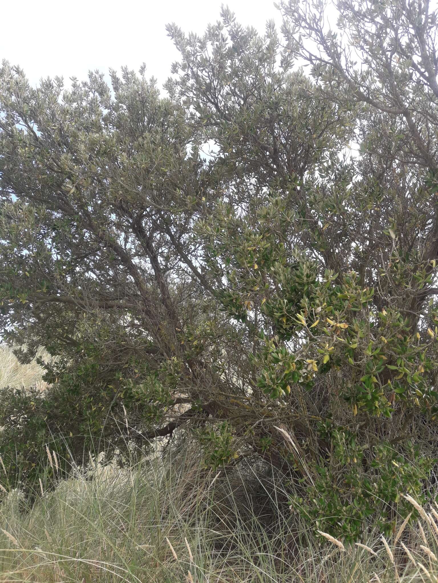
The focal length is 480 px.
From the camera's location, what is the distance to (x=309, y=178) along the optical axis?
15.0 feet

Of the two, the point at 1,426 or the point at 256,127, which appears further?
the point at 1,426

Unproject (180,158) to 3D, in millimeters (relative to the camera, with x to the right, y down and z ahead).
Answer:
(-396, -1376, 4953)

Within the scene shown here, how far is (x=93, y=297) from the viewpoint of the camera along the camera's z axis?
17.7 ft

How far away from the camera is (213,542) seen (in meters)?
4.12

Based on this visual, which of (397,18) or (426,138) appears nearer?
(397,18)

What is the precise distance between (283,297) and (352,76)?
234 centimetres

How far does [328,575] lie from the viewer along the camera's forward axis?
11.9 ft

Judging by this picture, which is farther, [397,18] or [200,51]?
[200,51]

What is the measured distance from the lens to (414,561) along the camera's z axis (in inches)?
91.1

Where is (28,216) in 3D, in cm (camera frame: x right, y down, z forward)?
(-188, -74, 472)

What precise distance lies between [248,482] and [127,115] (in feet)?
15.4

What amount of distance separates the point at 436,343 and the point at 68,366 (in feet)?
13.5

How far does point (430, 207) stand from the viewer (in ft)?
14.3

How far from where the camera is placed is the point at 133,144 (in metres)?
5.02

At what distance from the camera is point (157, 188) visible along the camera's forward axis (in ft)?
16.1

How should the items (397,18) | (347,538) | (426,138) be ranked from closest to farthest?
(347,538)
(397,18)
(426,138)

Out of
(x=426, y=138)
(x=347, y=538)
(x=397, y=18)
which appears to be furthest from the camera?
(x=426, y=138)

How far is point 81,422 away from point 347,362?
127 inches

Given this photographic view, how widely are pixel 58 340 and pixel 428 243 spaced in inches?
171

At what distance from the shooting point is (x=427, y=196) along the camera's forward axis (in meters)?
4.09

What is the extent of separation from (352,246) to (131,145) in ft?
9.72

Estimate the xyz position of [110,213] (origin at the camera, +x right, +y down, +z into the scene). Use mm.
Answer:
(-1248, -904, 5520)
